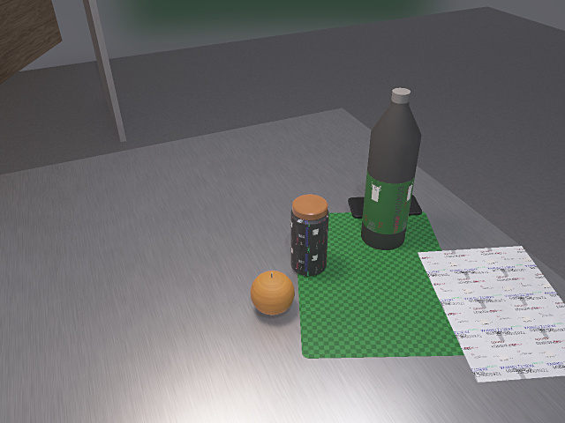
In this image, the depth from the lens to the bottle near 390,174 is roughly 88.4 centimetres.
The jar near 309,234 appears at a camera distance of 86.2 centimetres.
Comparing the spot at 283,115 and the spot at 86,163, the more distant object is the spot at 283,115.
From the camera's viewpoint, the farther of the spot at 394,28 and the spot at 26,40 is the spot at 394,28.
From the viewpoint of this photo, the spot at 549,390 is 72.2 centimetres away.
